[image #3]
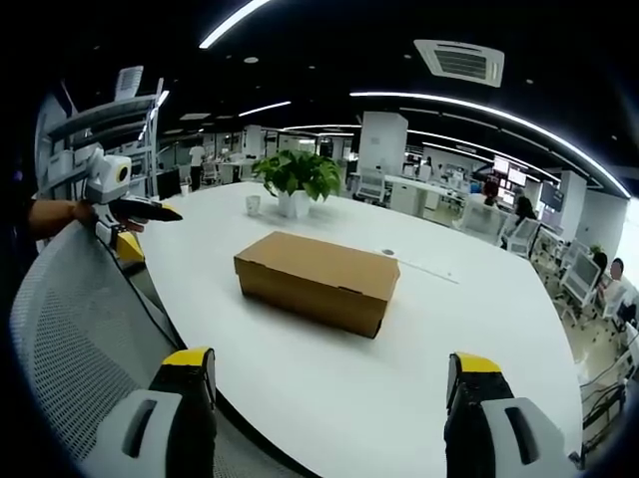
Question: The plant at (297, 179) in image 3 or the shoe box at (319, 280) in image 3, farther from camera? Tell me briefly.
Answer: The plant, I'd say.

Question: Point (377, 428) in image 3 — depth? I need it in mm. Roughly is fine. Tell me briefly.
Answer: 197mm.

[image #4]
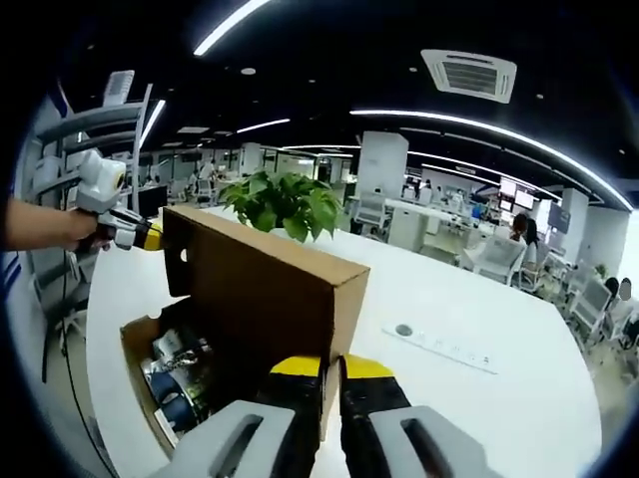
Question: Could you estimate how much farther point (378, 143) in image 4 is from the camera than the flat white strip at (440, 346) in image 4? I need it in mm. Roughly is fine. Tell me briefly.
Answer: Estimated 4502mm.

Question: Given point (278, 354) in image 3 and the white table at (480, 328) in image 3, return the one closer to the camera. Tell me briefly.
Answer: It's point (278, 354) in image 3.

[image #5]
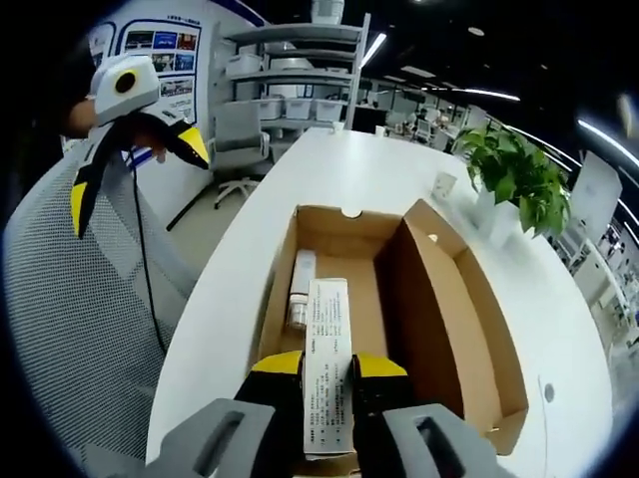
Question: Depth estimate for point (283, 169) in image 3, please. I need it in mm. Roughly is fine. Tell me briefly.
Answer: 771mm from the camera.

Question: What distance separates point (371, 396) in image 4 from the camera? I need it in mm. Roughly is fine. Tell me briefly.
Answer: Approximately 64mm.

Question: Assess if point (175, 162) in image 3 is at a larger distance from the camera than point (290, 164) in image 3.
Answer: Yep.

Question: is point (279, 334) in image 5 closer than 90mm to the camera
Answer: Nope.

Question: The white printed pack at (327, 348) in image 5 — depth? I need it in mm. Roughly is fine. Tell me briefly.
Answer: Roughly 112mm from the viewpoint.

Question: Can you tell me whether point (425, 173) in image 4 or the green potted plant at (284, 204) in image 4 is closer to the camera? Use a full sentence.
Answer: The green potted plant at (284, 204) in image 4 is in front.

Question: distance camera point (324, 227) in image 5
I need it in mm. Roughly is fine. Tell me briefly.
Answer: Looks like 295mm.

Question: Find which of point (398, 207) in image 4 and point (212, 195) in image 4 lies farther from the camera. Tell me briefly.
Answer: Point (212, 195) in image 4 is farther.

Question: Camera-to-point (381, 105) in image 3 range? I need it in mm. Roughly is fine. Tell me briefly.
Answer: It's about 4333mm away.

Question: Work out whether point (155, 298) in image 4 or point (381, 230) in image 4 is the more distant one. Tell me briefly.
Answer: Point (381, 230) in image 4 is the more distant one.

